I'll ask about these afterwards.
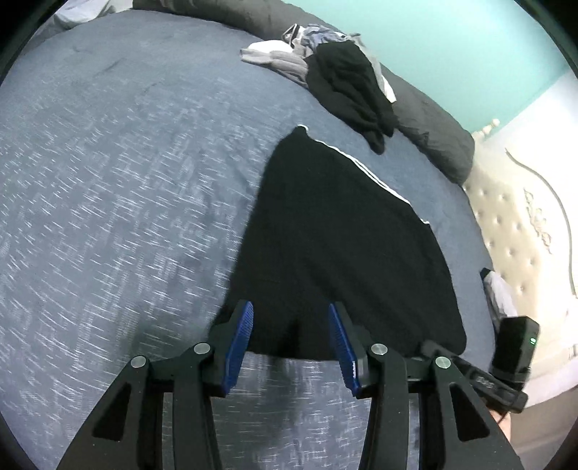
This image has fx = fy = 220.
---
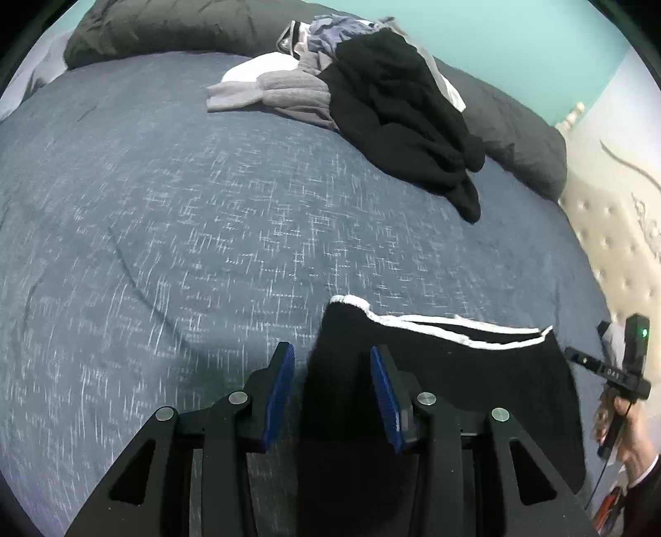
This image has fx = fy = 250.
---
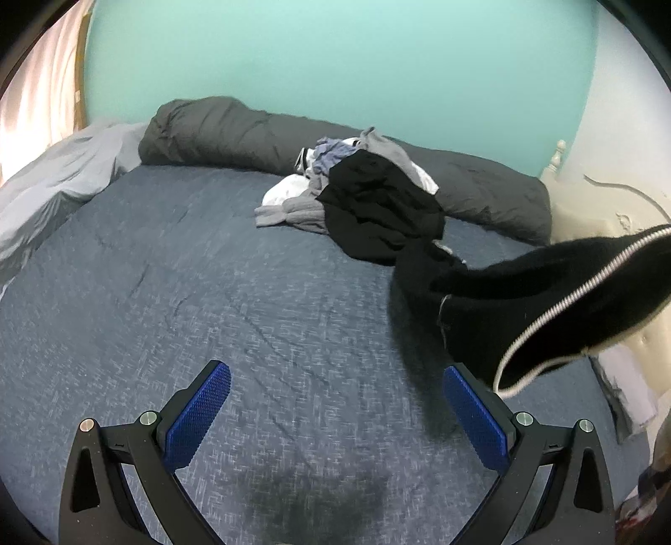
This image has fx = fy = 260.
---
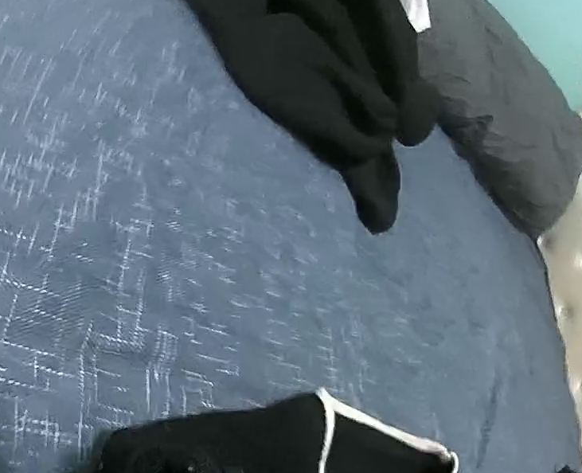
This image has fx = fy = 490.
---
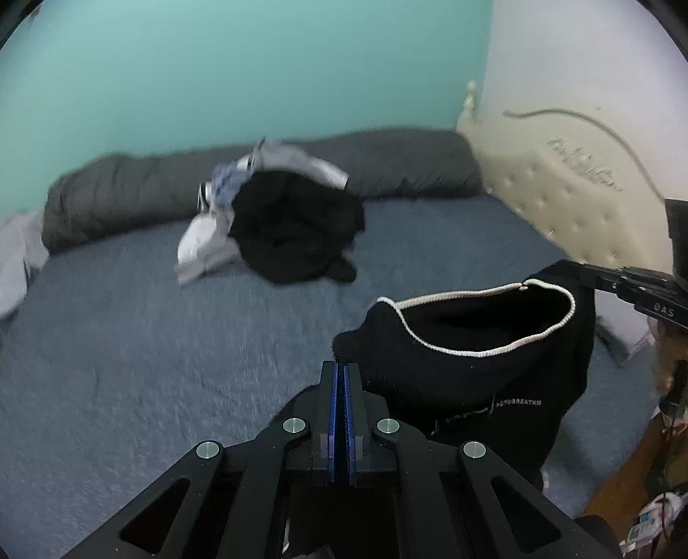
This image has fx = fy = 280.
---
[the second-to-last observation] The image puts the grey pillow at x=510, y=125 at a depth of 34.6 in.
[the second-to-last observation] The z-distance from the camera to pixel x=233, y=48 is 12.6 in.
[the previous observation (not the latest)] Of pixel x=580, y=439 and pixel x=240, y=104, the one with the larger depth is pixel x=580, y=439.
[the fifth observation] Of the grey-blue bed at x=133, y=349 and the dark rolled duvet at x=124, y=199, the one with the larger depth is the dark rolled duvet.
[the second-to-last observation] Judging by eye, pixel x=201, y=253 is 8.8 in from the camera.
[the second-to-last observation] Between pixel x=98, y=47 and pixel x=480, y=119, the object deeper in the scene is pixel x=480, y=119.
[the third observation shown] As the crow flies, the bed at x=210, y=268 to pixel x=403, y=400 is 16.7 in.
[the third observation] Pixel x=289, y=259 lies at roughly 21.1 in from the camera.
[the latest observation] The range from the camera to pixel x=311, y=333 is 21.2 in.
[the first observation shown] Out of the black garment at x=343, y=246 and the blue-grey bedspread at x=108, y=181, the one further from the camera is the black garment.
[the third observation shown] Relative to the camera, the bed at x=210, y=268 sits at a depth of 18.5 in.
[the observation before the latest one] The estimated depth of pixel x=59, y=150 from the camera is 7.1 in.
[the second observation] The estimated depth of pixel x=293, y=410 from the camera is 5.1 in.
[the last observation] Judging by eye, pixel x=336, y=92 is 39.6 in from the camera.
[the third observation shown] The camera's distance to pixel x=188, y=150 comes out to 27.9 in.
